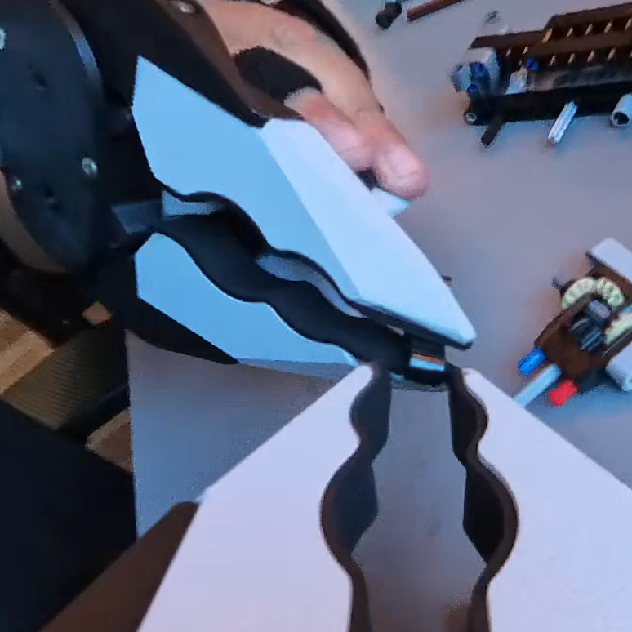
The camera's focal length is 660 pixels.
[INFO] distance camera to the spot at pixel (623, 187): 223 millimeters
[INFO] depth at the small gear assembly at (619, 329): 174 millimeters
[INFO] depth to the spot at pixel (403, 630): 167 millimeters
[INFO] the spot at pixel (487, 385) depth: 119 millimeters
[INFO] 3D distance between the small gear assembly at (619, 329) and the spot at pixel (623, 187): 71 millimeters
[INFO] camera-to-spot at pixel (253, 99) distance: 162 millimeters
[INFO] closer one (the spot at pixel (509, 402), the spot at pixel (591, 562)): the spot at pixel (591, 562)
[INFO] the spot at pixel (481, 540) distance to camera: 101 millimeters
